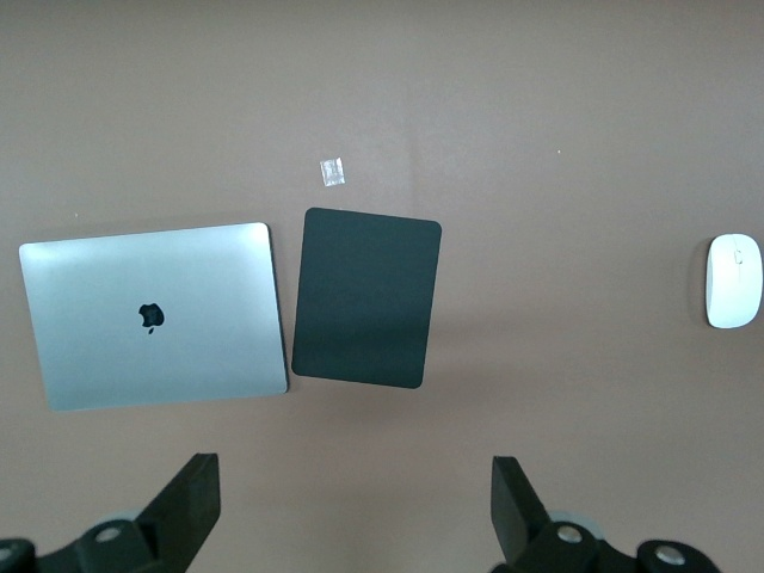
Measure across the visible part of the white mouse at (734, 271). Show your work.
Real size: about 11.1 cm
Edge pixels: (734, 234), (734, 326)
Size in pixels = 326 - 234 = 92 px
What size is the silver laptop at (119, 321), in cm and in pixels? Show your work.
Real size: about 30.5 cm
Edge pixels: (33, 329), (277, 307)
Size in pixels = sqrt((277 - 33)^2 + (329 - 307)^2) = 245 px
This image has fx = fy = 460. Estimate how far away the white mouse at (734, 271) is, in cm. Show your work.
Depth = focal length * real size / size in pixels = 460 * 11.1 / 92 = 55.5 cm
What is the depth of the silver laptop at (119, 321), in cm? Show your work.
Depth = focal length * real size / size in pixels = 460 * 30.5 / 245 = 57.3 cm
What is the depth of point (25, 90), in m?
0.532
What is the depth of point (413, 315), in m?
0.562
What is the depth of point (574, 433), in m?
0.580
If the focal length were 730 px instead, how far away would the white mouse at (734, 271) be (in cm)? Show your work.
Depth = focal length * real size / size in pixels = 730 * 11.1 / 92 = 88.1 cm
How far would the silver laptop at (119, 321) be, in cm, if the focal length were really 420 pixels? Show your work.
Depth = focal length * real size / size in pixels = 420 * 30.5 / 245 = 52.3 cm
